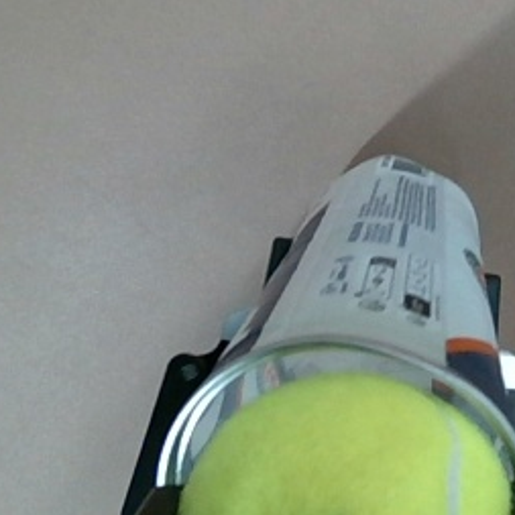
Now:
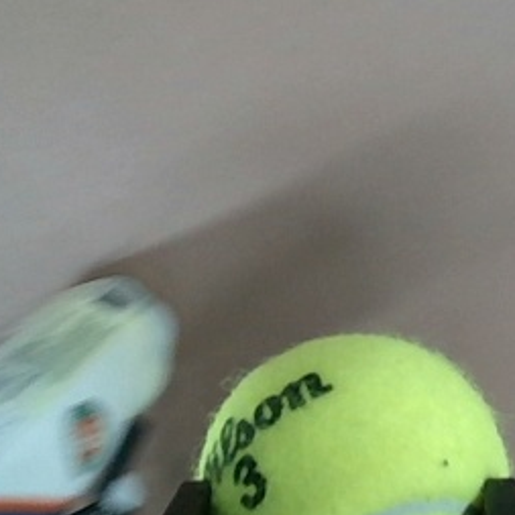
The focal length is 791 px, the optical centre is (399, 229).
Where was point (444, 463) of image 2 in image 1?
moved
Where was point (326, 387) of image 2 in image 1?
moved
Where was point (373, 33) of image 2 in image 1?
out of view
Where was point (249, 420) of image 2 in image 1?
moved
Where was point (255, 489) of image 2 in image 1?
moved
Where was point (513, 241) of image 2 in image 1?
out of view
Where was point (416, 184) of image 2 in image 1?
out of view
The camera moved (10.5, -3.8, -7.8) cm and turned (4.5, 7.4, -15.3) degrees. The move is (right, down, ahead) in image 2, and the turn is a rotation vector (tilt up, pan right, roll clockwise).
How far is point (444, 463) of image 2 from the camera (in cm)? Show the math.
In image 1: it moved, so can't triangulate
Estimated depth ≈ 14.9 cm
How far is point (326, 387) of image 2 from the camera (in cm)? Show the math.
In image 1: it moved, so can't triangulate
Estimated depth ≈ 15.5 cm
